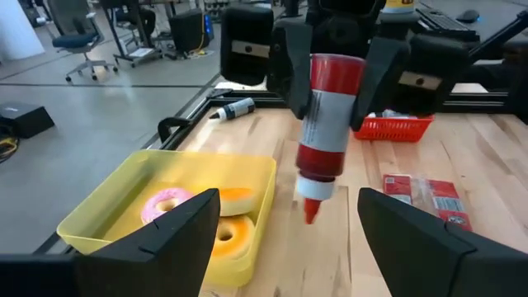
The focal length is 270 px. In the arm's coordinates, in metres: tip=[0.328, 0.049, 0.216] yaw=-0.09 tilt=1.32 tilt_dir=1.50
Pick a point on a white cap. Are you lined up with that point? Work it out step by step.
White cap: at (316, 190)
Where the gripper would land if lowered vertically: below the picture
Gap right in the picture ≈ 0.019 m
Gap up in the picture ≈ 0.055 m
Picture right, in the arm's axes = (cos(yaw), sin(yaw)) = (cos(-0.09), sin(-0.09)) = (0.996, -0.090)
Picture up, in the arm's axes = (-sin(yaw), cos(yaw)) = (0.090, 0.996)
Move = gap right × picture right + gap up × picture up = 0.019 × (0.996, -0.090) + 0.055 × (0.090, 0.996) = (0.024, 0.053) m
Target = tip + move = (0.328, 0.049) + (0.024, 0.053) = (0.352, 0.102) m
Distance to move = √(0.024² + 0.053²) = 0.058 m
Lined up (within 0.02 m)? 0.058 ≥ 0.02, so no
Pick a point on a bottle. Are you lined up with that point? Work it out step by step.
Bottle: at (336, 68)
Where the gripper would land if lowered vertically: below the picture
Gap right in the picture ≈ 0.033 m
Gap up in the picture ≈ 0.076 m
Picture right, in the arm's axes = (cos(yaw), sin(yaw)) = (cos(-0.09), sin(-0.09)) = (0.996, -0.090)
Picture up, in the arm's axes = (-sin(yaw), cos(yaw)) = (0.090, 0.996)
Move = gap right × picture right + gap up × picture up = 0.033 × (0.996, -0.090) + 0.076 × (0.090, 0.996) = (0.040, 0.073) m
Target = tip + move = (0.328, 0.049) + (0.040, 0.073) = (0.368, 0.122) m
Distance to move = √(0.040² + 0.073²) = 0.083 m
Lined up (within 0.02 m)? 0.083 ≥ 0.02, so no
